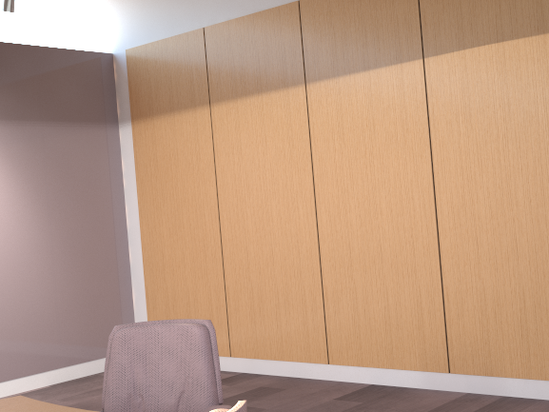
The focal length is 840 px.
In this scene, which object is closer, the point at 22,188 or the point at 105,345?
the point at 22,188

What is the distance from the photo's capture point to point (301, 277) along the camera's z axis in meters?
6.86

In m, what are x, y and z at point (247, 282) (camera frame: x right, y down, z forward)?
(-0.23, 0.65, 7.24)

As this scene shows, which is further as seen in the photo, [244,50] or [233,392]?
[244,50]

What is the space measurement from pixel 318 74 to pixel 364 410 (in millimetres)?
2605

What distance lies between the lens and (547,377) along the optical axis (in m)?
5.53

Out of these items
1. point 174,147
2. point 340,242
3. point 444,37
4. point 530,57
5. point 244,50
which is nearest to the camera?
point 530,57

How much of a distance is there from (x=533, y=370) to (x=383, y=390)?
1.14 meters

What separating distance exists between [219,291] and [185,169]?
1.15 m

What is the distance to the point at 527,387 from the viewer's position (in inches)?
222

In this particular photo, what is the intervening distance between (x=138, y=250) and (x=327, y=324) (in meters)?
2.34

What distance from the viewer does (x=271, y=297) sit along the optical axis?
23.2 feet

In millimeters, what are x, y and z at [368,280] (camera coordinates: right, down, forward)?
(718, 565, 6419)

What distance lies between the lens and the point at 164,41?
25.5 feet

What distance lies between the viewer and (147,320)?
8.15 meters

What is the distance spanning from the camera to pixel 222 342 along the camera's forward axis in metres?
7.49

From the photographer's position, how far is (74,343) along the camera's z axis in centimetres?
774

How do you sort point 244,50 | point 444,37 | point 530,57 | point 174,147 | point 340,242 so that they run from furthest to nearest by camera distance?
point 174,147 > point 244,50 > point 340,242 > point 444,37 > point 530,57

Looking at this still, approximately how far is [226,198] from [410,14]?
2313 millimetres

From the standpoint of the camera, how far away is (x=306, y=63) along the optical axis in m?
6.70

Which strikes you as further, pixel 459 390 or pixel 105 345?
pixel 105 345

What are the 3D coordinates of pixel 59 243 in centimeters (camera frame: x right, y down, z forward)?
(-195, 34, 768)

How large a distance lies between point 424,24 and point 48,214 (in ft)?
12.3
